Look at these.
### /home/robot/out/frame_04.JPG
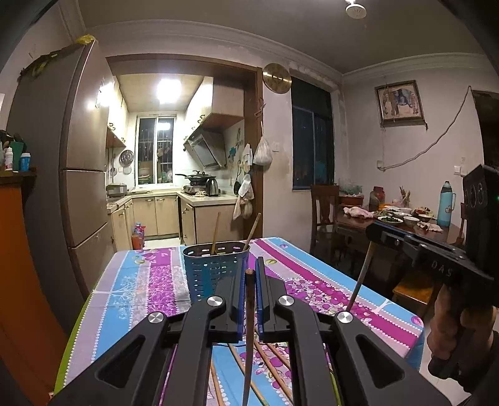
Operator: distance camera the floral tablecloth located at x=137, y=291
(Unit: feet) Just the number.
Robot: 1.4
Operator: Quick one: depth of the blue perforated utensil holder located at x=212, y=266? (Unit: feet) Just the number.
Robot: 1.3
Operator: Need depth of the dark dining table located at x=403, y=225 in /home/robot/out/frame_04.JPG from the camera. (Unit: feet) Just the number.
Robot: 3.1
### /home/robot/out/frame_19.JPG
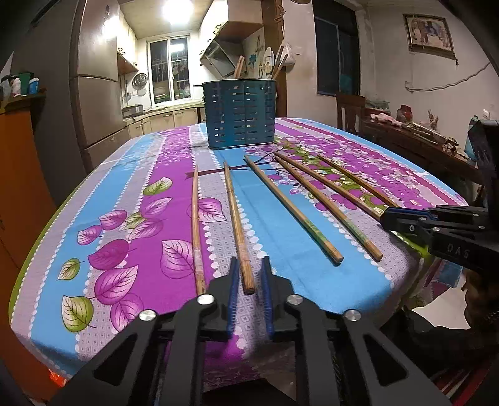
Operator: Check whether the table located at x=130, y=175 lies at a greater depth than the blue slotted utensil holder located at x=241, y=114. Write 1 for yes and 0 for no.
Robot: 0
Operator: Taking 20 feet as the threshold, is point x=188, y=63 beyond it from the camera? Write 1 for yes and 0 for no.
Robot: 0
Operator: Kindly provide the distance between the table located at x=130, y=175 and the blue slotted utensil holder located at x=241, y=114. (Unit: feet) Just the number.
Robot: 0.8
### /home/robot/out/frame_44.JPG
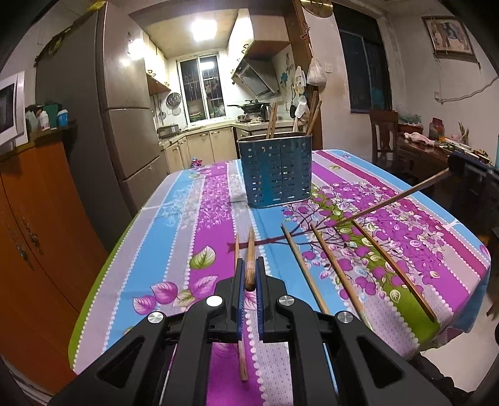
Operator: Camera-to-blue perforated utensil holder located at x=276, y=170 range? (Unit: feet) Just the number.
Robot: 1.2
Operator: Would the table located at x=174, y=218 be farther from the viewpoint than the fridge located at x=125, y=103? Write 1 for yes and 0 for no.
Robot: 0
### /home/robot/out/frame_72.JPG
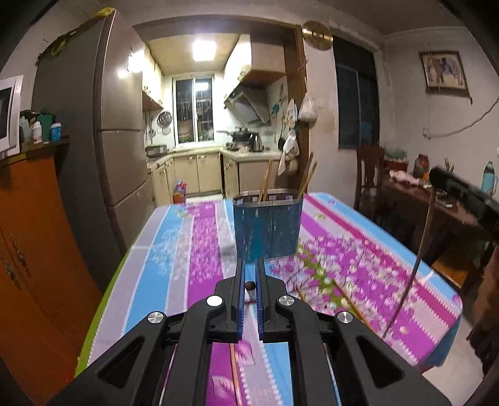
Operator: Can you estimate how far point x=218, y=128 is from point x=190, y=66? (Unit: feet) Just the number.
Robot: 4.3
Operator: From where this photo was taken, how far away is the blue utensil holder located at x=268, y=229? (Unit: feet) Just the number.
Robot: 1.3
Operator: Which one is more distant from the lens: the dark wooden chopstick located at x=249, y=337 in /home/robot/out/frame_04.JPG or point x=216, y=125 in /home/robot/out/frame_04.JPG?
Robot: point x=216, y=125 in /home/robot/out/frame_04.JPG
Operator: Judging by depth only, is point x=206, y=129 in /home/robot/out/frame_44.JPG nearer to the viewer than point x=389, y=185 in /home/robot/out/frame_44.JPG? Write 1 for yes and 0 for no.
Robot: 0
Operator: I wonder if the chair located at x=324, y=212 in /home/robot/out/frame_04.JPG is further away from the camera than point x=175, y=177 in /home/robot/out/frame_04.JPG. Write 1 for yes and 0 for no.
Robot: 0
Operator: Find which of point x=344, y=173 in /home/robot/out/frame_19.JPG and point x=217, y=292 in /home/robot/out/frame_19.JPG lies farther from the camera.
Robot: point x=344, y=173 in /home/robot/out/frame_19.JPG
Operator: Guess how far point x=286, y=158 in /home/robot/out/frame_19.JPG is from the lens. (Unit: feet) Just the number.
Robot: 1.0
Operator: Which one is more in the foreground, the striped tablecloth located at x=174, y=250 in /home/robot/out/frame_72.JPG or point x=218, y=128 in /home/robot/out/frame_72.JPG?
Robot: striped tablecloth located at x=174, y=250 in /home/robot/out/frame_72.JPG
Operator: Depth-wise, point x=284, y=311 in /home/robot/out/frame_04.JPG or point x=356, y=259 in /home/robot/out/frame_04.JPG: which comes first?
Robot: point x=284, y=311 in /home/robot/out/frame_04.JPG
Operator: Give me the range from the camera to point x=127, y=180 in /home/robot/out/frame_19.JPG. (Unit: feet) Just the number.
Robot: 0.9
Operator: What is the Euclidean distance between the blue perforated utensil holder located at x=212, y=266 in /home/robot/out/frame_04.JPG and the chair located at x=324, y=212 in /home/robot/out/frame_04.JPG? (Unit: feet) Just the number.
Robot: 6.4
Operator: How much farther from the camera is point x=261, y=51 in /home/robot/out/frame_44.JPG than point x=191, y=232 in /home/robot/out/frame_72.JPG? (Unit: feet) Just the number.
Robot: 3.3
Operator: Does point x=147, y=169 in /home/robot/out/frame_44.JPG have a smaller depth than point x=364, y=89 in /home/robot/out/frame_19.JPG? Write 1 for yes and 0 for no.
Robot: 1
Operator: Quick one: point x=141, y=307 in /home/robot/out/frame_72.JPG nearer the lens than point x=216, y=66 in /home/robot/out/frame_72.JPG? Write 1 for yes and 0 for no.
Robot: 1
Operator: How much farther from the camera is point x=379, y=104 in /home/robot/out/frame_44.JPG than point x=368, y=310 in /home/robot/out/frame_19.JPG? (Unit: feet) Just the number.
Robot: 4.7
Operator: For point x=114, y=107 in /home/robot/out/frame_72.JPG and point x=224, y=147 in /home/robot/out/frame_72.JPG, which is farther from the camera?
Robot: point x=224, y=147 in /home/robot/out/frame_72.JPG
